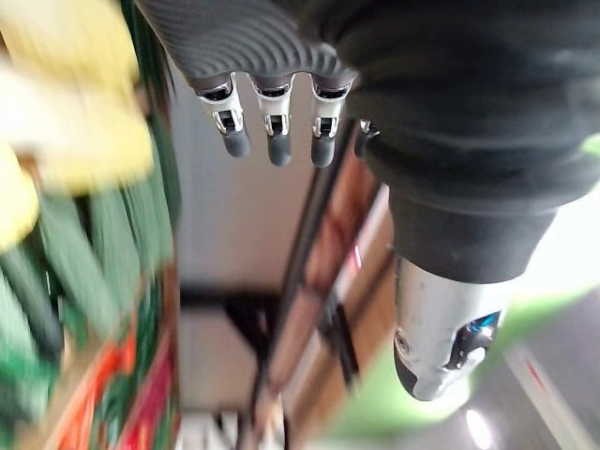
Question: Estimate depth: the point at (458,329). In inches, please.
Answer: 3.6 inches

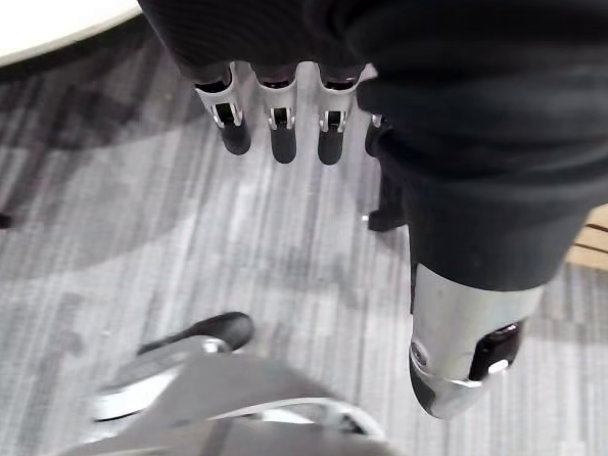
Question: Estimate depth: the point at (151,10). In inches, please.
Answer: 3.0 inches

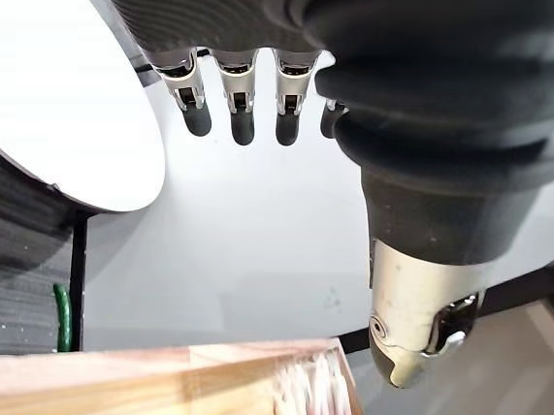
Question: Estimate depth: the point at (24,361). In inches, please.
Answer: 2.6 inches

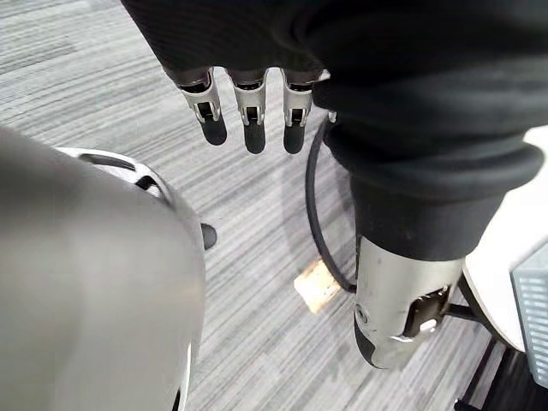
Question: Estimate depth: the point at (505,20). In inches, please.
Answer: 1.5 inches

